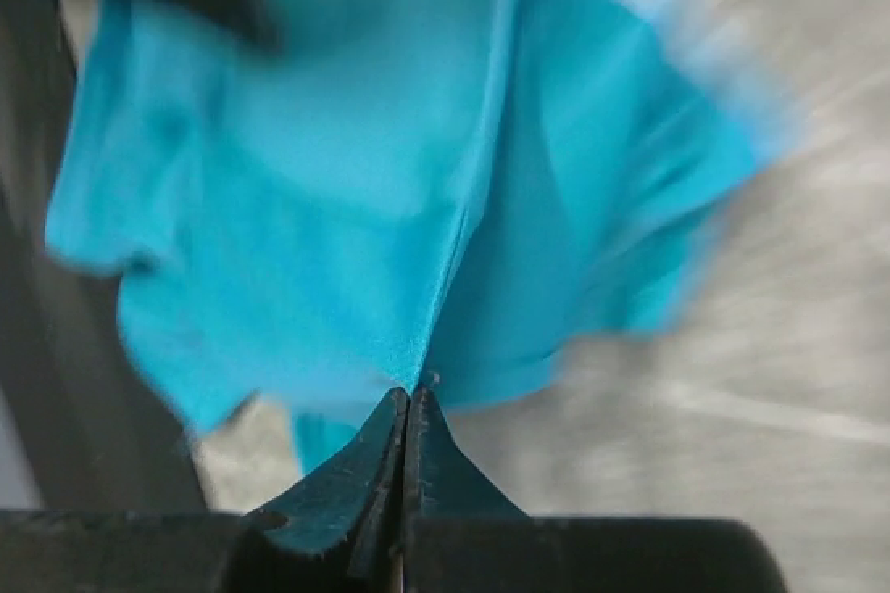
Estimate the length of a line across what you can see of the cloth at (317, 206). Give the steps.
Actual size ≈ 32.0 cm
Opposite edges: (65, 260), (755, 114)
Size in pixels = √((755 - 65)² + (260 - 114)²) = 705 px
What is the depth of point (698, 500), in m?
0.285
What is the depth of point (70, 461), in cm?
37.0
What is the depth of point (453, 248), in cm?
25.4
